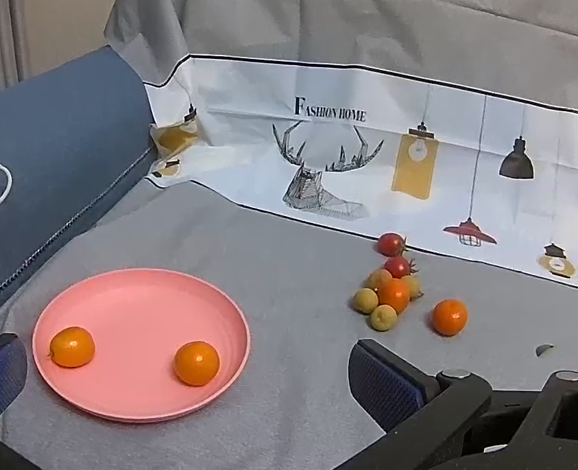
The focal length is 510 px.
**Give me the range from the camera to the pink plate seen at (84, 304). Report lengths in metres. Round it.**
0.48 metres.

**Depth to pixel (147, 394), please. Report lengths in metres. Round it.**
0.41 metres.

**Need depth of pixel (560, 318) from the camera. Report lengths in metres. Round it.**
0.57 metres.

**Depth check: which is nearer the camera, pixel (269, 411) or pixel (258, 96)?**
Pixel (269, 411).

